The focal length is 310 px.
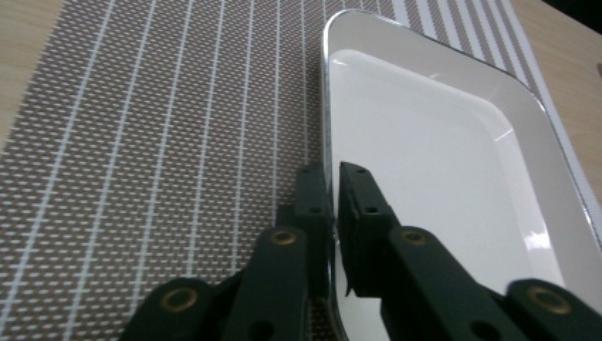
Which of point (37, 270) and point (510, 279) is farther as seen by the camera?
point (510, 279)

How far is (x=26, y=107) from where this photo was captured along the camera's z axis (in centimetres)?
8.8

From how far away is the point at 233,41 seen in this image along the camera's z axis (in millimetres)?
128

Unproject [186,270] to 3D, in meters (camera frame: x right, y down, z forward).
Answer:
(-0.033, 0.029, 0.089)

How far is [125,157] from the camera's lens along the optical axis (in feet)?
0.307

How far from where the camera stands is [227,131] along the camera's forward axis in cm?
11.1

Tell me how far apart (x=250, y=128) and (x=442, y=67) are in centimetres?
12.0

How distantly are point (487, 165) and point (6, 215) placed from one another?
20.1cm

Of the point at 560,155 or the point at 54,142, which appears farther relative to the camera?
the point at 560,155

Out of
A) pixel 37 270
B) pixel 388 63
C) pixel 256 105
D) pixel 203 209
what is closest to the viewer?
pixel 37 270

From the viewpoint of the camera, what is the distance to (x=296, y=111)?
127 millimetres

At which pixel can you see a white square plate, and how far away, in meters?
[439,176], 0.147 meters

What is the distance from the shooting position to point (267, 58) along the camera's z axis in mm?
132

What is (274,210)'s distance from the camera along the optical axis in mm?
107

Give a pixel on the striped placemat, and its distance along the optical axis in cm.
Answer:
[142,142], 9.7 cm

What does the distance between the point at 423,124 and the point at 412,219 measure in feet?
0.198

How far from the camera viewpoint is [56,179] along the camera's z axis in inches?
3.31

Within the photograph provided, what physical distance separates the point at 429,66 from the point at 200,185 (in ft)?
0.458

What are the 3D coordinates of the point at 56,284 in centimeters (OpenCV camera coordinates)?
(-6.1, 2.8, 7.6)
